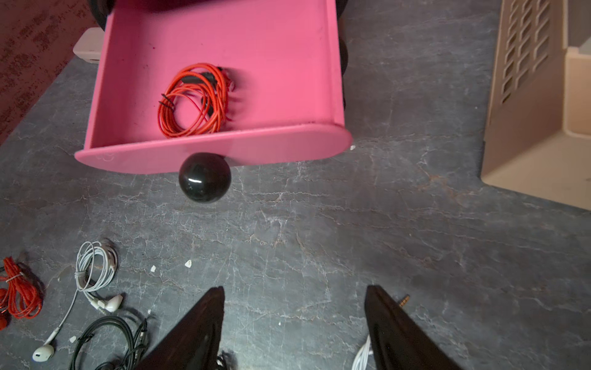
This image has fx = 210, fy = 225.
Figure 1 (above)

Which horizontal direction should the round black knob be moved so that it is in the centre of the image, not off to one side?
Right

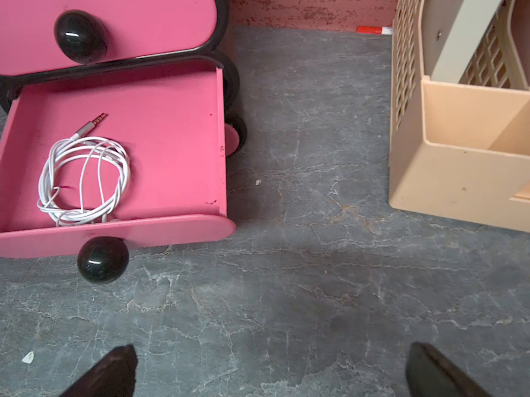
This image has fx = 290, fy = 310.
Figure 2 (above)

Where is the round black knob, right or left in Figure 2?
Left

